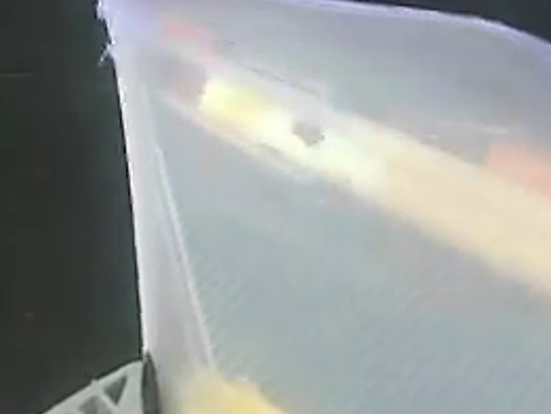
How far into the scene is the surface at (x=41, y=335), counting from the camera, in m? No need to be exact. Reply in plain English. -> Along the camera's viewing axis, the surface at (x=41, y=335) is 0.27 m out.
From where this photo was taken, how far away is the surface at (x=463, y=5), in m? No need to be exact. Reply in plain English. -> Relative to the camera, the surface at (x=463, y=5) sits at a depth of 0.28 m.
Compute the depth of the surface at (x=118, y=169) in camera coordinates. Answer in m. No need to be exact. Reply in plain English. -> The surface at (x=118, y=169) has a depth from the camera of 0.27 m.
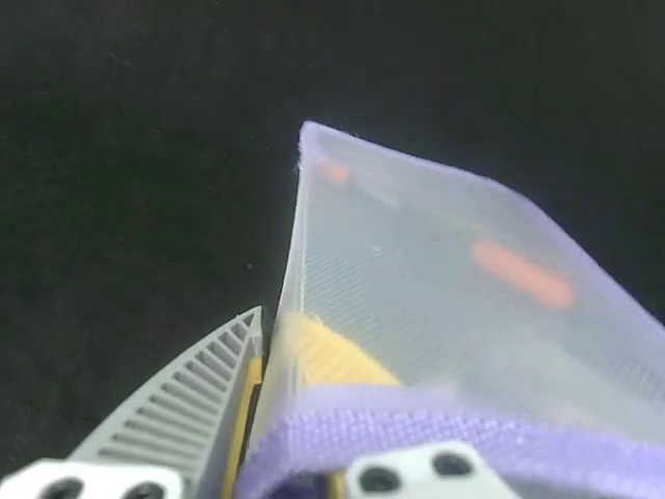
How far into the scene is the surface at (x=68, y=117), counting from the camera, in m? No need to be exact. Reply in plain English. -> Along the camera's viewing axis, the surface at (x=68, y=117) is 0.24 m out.
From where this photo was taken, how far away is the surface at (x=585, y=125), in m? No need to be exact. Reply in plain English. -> Relative to the camera, the surface at (x=585, y=125) sits at a depth of 0.29 m.
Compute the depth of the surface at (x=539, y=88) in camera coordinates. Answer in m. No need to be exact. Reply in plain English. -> The surface at (x=539, y=88) has a depth from the camera of 0.28 m.
